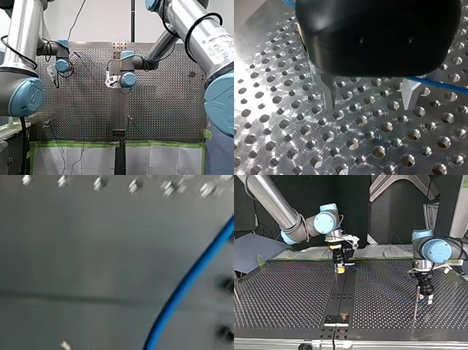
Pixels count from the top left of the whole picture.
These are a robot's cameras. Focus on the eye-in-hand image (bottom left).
[INFO] camera depth of the spot at pixel x=205, y=346: 28 cm
[INFO] the spot at pixel x=9, y=310 z-depth: 29 cm
[INFO] distance from the spot at pixel x=150, y=258 to the spot at pixel x=3, y=315: 10 cm
[INFO] the spot at pixel x=121, y=191–the spot at pixel x=9, y=310 distance: 10 cm
